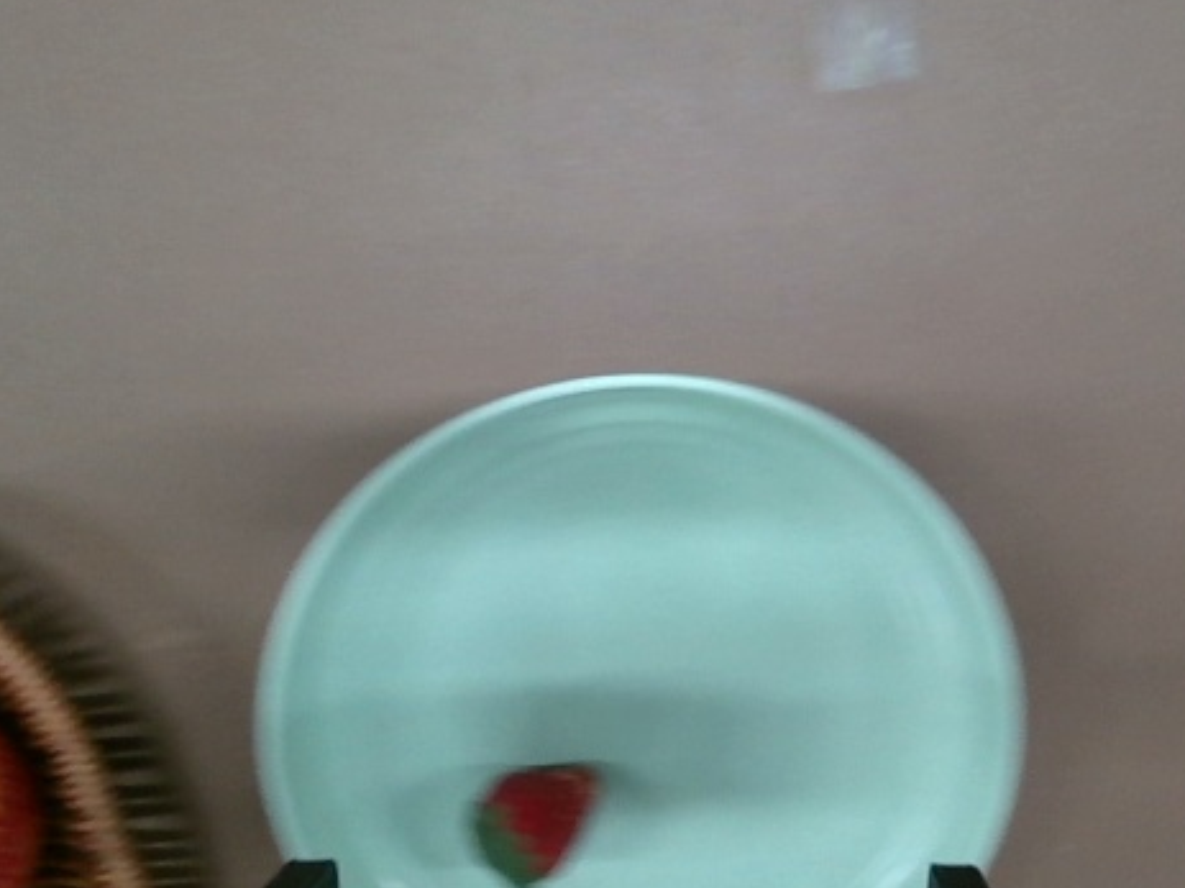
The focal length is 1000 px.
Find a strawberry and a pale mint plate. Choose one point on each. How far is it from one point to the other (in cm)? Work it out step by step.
Strawberry: at (533, 807), depth ≈ 26.0 cm
Pale mint plate: at (676, 582), depth ≈ 27.0 cm
Offset in the image plane ≈ 7.0 cm
Depth offset = 27.0 − 26.0 = 1.0 cm
Distance = √(offset in the image plane² + depth offset²) = √(7.0² + 1.0²) = 7.1 cm
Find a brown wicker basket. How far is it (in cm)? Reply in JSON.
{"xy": [119, 871], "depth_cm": 25.0}
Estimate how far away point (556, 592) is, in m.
0.269
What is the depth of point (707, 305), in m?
0.260
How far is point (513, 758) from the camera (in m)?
0.278
